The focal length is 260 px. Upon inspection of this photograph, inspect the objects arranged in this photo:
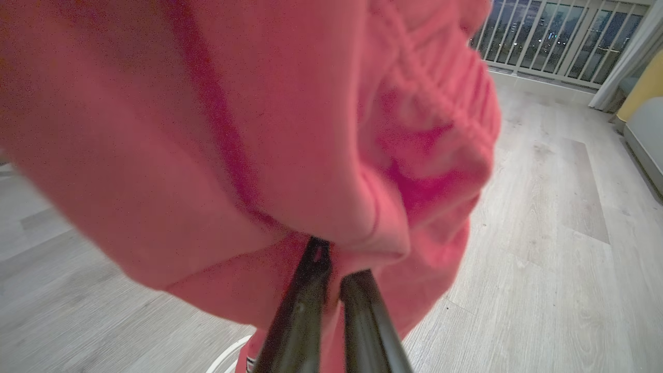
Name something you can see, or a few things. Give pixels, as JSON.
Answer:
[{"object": "red garment", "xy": [233, 129]}]

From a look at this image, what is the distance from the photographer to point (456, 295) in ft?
2.353

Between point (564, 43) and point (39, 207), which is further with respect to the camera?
point (564, 43)

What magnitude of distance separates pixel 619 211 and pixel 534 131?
3.128 ft

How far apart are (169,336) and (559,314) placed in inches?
39.35

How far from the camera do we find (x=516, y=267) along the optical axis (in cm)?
81.6

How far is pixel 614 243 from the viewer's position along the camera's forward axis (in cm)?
93.9

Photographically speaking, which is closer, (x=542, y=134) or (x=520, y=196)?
(x=520, y=196)

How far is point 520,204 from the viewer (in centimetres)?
110.8

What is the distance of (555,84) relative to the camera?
9.497 feet

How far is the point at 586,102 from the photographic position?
9.083 feet

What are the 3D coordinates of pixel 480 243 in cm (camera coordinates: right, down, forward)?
(52.4, 19.8, 89.7)

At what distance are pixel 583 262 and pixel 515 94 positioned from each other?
2.705 metres

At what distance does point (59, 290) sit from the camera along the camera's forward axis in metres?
0.650

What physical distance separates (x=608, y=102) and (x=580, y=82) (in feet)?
1.476

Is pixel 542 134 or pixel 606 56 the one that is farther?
pixel 606 56

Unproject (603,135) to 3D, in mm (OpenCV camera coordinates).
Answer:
(2153, -405, 1958)

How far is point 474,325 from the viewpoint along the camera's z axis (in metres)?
0.648
